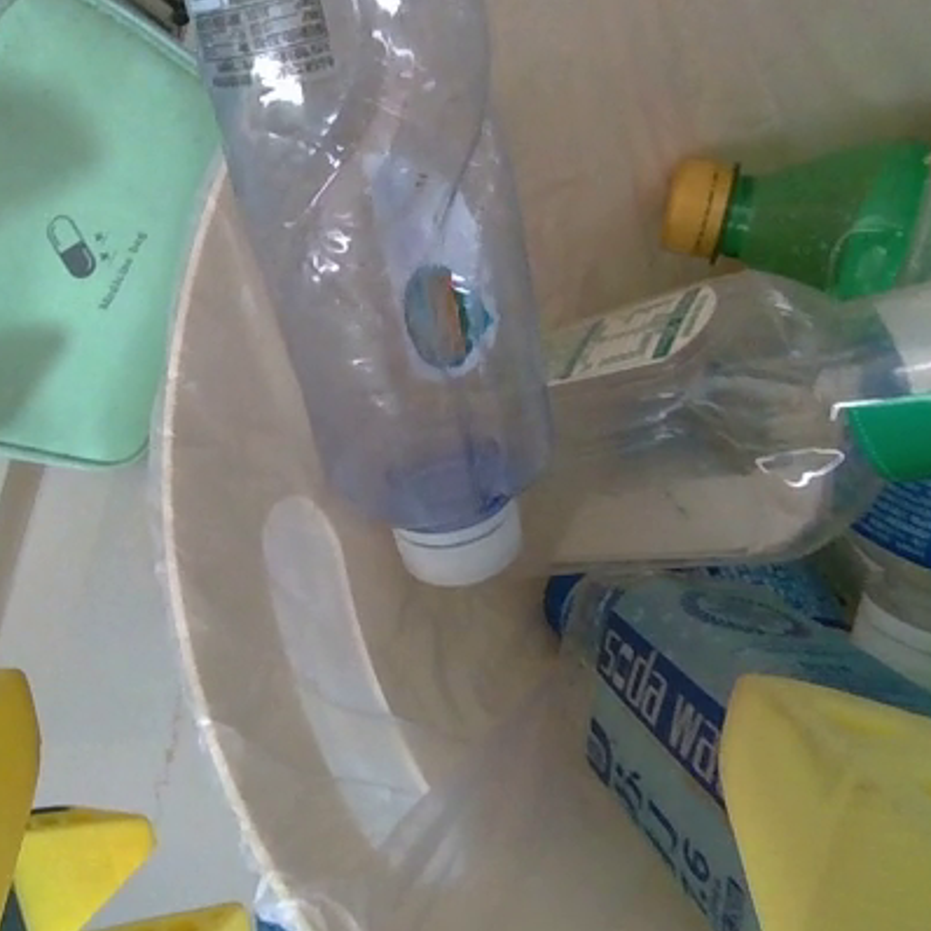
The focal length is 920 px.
[INFO] the mint-green case at pixel (1, 200) side relative to gripper (left/right): left
[INFO] end effector to the green bottle at pixel (826, 223) axial: 194 millimetres
[INFO] the green-and-white printed label at pixel (649, 330) along-axis offset from fingertips: 139 millimetres
[INFO] the green-and-white printed label at pixel (649, 330) left or right of hand: right
[INFO] TCP approach offset of the mint-green case at pixel (1, 200): 399 millimetres
